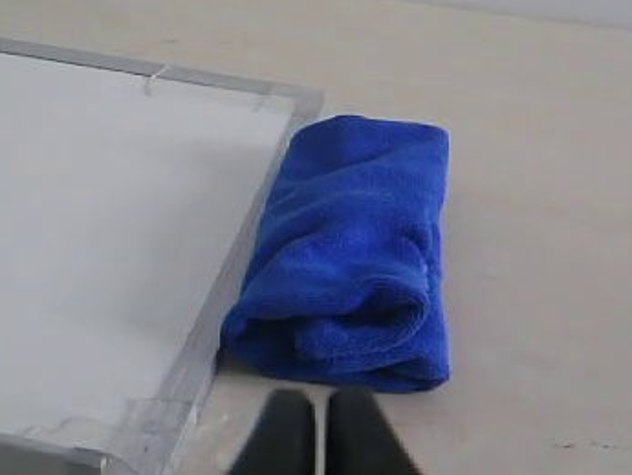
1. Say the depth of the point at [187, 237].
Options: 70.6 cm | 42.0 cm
42.0 cm
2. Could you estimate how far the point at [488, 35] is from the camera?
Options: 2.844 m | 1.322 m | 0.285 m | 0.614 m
0.614 m
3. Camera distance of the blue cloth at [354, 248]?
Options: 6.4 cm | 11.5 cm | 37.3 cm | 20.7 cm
37.3 cm
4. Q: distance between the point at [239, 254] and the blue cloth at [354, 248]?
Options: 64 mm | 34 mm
64 mm
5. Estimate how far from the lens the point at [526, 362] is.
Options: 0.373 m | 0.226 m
0.373 m
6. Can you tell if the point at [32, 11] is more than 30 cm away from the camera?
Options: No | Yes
Yes
